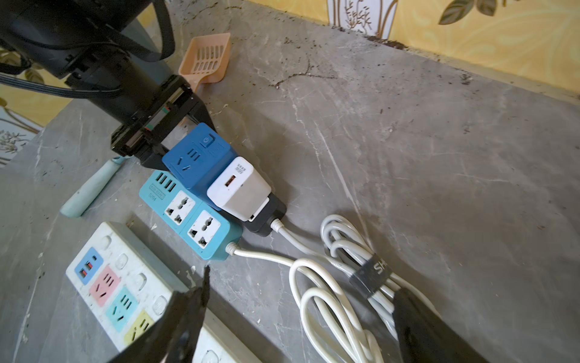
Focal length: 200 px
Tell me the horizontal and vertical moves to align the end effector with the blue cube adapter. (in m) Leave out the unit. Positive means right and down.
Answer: -0.098, -0.018
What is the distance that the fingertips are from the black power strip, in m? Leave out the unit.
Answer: 0.142
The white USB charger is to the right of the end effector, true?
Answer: no
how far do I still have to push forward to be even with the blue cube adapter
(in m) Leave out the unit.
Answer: 0.129
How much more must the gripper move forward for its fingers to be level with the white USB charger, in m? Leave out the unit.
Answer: 0.110
